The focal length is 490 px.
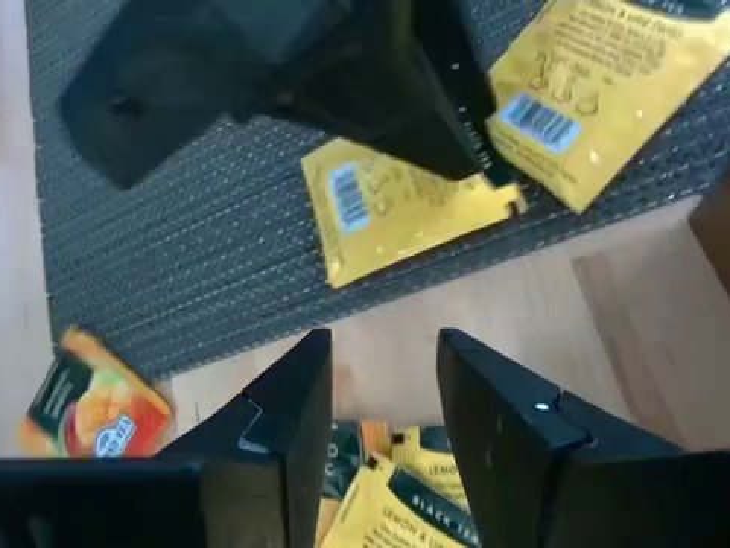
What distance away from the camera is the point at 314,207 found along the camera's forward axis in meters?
0.211

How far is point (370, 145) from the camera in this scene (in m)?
0.158

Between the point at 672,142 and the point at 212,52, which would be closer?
the point at 212,52

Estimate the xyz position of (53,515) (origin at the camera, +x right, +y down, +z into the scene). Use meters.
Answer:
(-0.021, 0.017, 0.033)

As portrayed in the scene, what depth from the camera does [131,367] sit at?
0.235 meters

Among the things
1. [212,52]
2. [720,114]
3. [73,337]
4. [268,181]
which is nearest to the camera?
[212,52]

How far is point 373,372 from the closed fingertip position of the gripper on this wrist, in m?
0.084

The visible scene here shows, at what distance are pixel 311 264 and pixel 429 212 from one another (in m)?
0.055

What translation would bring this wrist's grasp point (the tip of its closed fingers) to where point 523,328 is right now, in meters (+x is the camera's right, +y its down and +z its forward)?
(0.049, 0.000, 0.065)

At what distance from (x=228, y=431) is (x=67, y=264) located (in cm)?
25.1

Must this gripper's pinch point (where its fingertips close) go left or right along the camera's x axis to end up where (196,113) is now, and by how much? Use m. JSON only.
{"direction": "left", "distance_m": 0.034}

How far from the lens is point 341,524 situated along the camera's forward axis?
175 millimetres

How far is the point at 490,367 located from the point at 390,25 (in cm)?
7.6

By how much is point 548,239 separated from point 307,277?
0.095 m

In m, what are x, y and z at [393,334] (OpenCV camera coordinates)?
(0.011, 0.023, 0.191)

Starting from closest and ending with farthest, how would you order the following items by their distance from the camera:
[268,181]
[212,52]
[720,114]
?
[212,52] < [720,114] < [268,181]

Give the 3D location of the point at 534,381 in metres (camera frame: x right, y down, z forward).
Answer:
(0.027, 0.017, 0.080)

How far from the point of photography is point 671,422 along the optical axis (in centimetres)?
15.4

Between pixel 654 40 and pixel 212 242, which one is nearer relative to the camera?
pixel 654 40

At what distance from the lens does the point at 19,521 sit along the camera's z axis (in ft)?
0.108

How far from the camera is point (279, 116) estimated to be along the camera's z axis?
0.486 ft

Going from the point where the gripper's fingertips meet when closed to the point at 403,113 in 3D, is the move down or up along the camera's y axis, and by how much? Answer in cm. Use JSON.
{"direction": "up", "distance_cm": 6.5}

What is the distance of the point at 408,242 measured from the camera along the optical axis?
0.625ft

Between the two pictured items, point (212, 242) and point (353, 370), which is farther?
point (212, 242)

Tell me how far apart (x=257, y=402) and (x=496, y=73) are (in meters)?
0.167

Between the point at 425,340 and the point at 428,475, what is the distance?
4.7 centimetres

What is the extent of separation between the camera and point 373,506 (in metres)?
0.171
